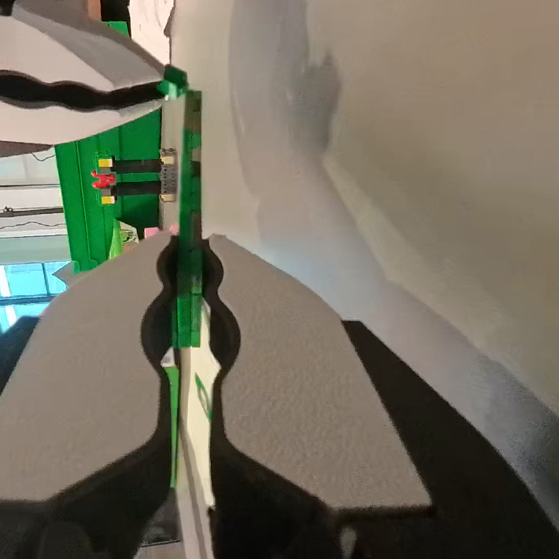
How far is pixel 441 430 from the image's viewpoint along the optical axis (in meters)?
0.080

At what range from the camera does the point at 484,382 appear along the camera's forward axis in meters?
0.110

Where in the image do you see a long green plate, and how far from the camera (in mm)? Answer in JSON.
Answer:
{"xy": [188, 170], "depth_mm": 147}

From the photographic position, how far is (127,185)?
479 mm

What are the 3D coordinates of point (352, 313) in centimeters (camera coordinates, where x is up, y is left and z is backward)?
(-1.1, -2.1, -15.9)

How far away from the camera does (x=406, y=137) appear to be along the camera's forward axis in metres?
0.127

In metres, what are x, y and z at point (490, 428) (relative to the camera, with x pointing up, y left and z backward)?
(-0.030, -0.041, -0.109)

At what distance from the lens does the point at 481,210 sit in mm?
106

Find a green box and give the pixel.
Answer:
(86, 195)

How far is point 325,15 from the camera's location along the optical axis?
16.1 centimetres

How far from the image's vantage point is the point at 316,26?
167 millimetres

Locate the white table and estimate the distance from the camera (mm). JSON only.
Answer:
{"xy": [485, 7], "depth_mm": 101}

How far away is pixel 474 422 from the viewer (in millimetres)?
113
